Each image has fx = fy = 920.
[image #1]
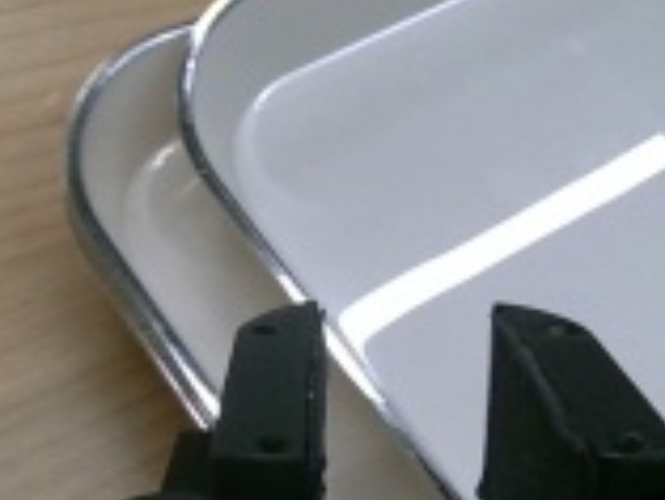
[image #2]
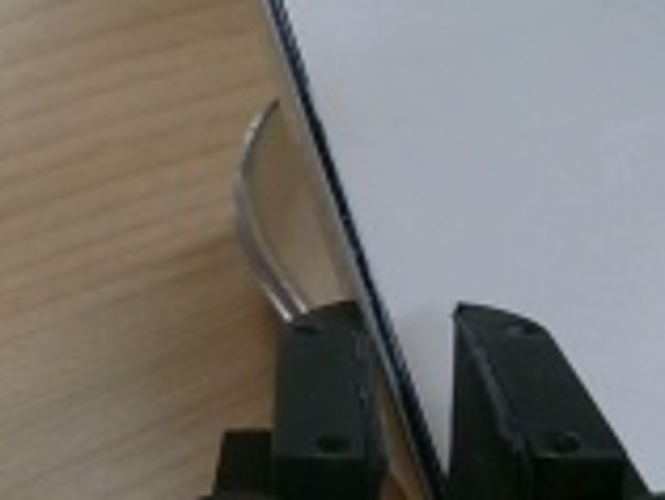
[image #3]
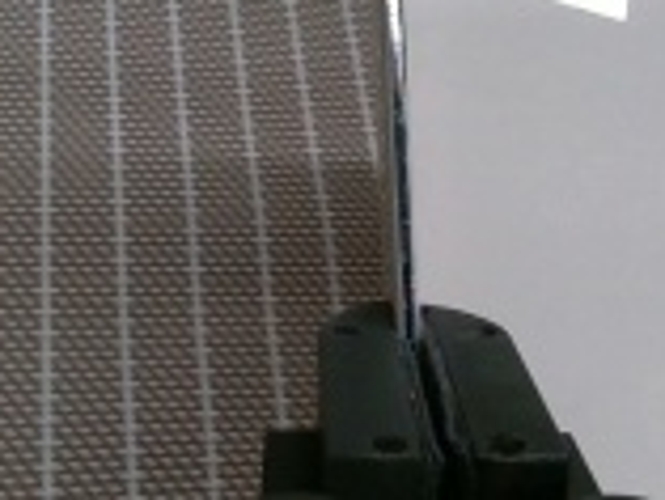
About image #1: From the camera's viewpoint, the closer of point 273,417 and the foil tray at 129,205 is point 273,417.
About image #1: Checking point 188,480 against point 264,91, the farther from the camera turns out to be point 264,91.
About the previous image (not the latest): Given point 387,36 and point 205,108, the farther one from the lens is point 205,108.
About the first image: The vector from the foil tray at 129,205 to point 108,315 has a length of 1.8 centimeters.
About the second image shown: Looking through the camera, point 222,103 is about 19.7 centimeters away.
